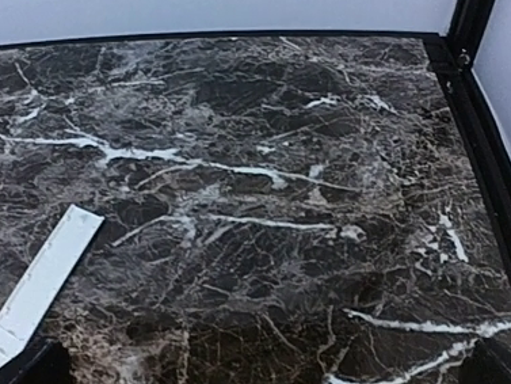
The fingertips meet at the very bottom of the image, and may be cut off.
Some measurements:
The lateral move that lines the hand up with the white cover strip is 14.2 cm left.
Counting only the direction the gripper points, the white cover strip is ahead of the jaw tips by 15.0 cm.
